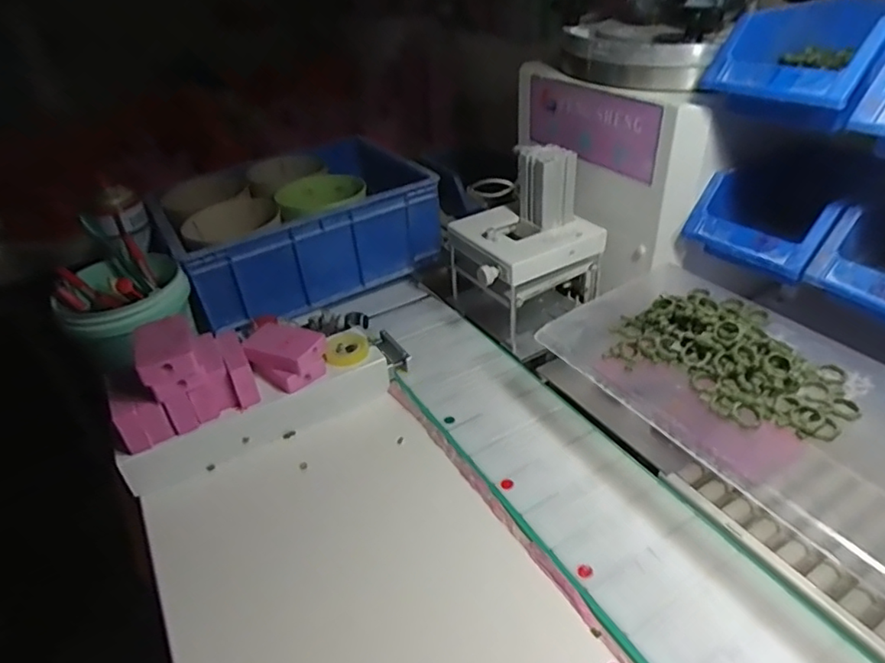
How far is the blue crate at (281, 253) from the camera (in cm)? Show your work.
Edges: (178, 262), (438, 178)
Physical span: about 37.8 cm
Span in the image = sqrt((438 - 178)^2 + (262 - 178)^2) = 273 px
Focal length: about 580 px
Depth = focal length * physical span / span in the image = 580 * 37.8 / 273 = 80.3 cm
